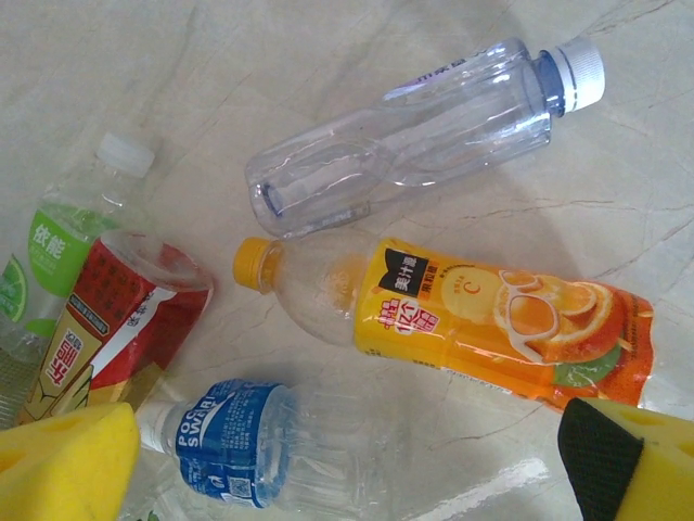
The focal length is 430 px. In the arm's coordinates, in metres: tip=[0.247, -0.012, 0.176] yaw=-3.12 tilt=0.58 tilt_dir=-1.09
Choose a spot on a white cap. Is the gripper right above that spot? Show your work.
White cap: pixel (583, 74)
Going straight down, the gripper lands at: (413, 348)
Gap right in the image: about 0.080 m
Gap up in the image: about 0.125 m
Image right, in the arm's axes = (cos(yaw), sin(yaw)) = (cos(-3.12), sin(-3.12)) = (-1.000, -0.022)
Image up, in the arm's axes = (-sin(yaw), cos(yaw)) = (0.022, -1.000)
Move = gap right * image right + gap up * image up = 0.080 * (-1.000, -0.022) + 0.125 * (0.022, -1.000) = (-0.077, -0.127) m
Target = tip + move = (0.247, -0.012) + (-0.077, -0.127) = (0.170, -0.139) m
Distance to move = sqrt((-0.077)^2 + (-0.127)^2) = 0.149 m
Lined up (within 0.02 m)? 0.149 >= 0.02, so no
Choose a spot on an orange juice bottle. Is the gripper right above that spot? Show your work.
Orange juice bottle: pixel (466, 315)
Going straight down, the gripper lands at: (413, 348)
Gap right in the image: about 0.024 m
Gap up in the image: about 0.016 m
Image right, in the arm's axes = (cos(yaw), sin(yaw)) = (cos(-3.12), sin(-3.12)) = (-1.000, -0.022)
Image up, in the arm's axes = (-sin(yaw), cos(yaw)) = (0.022, -1.000)
Move = gap right * image right + gap up * image up = 0.024 * (-1.000, -0.022) + 0.016 * (0.022, -1.000) = (-0.024, -0.017) m
Target = tip + move = (0.247, -0.012) + (-0.024, -0.017) = (0.223, -0.029) m
Distance to move = sqrt((-0.024)^2 + (-0.017)^2) = 0.029 m
Lined up (within 0.02 m)? 0.029 >= 0.02, so no
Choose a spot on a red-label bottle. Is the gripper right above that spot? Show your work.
Red-label bottle: pixel (120, 315)
Going straight down, the gripper lands at: (413, 348)
Gap right in the image: about -0.162 m
Gap up in the image: about 0.014 m
Image right, in the arm's axes = (cos(yaw), sin(yaw)) = (cos(-3.12), sin(-3.12)) = (-1.000, -0.022)
Image up, in the arm's axes = (-sin(yaw), cos(yaw)) = (0.022, -1.000)
Move = gap right * image right + gap up * image up = -0.162 * (-1.000, -0.022) + 0.014 * (0.022, -1.000) = (0.162, -0.010) m
Target = tip + move = (0.247, -0.012) + (0.162, -0.010) = (0.409, -0.022) m
Distance to move = sqrt(0.162^2 + (-0.010)^2) = 0.162 m
Lined up (within 0.02 m)? 0.162 >= 0.02, so no
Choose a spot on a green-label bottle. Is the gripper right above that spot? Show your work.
Green-label bottle: pixel (60, 244)
Going straight down, the gripper lands at: (413, 348)
Gap right in the image: about -0.218 m
Gap up in the image: about 0.058 m
Image right, in the arm's axes = (cos(yaw), sin(yaw)) = (cos(-3.12), sin(-3.12)) = (-1.000, -0.022)
Image up, in the arm's axes = (-sin(yaw), cos(yaw)) = (0.022, -1.000)
Move = gap right * image right + gap up * image up = -0.218 * (-1.000, -0.022) + 0.058 * (0.022, -1.000) = (0.219, -0.053) m
Target = tip + move = (0.247, -0.012) + (0.219, -0.053) = (0.466, -0.065) m
Distance to move = sqrt(0.219^2 + (-0.053)^2) = 0.225 m
Lined up (within 0.02 m)? 0.225 >= 0.02, so no
